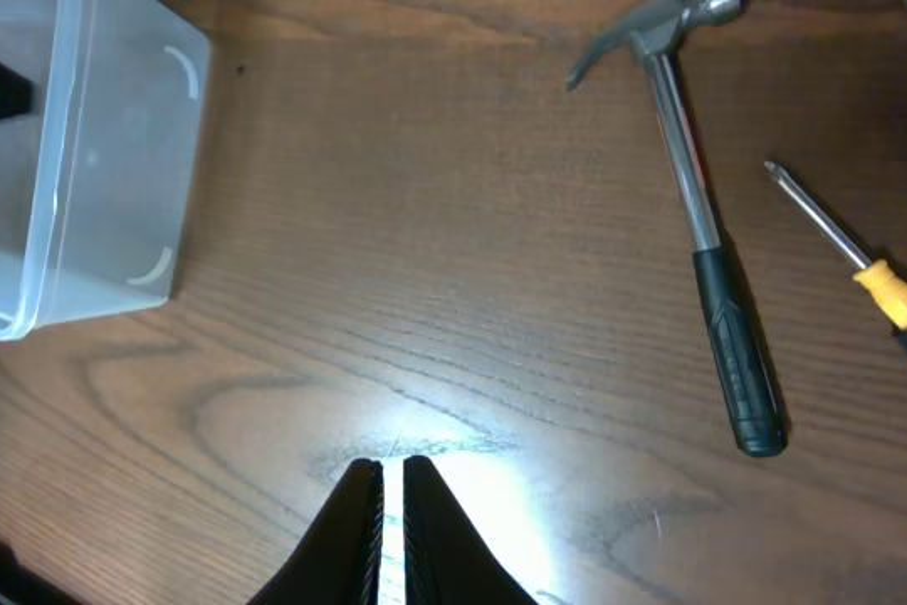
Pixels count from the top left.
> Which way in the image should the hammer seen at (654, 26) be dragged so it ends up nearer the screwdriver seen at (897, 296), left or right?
Right.
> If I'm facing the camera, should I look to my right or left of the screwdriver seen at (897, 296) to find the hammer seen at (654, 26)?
Right.
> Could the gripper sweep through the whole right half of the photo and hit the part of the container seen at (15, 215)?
No.
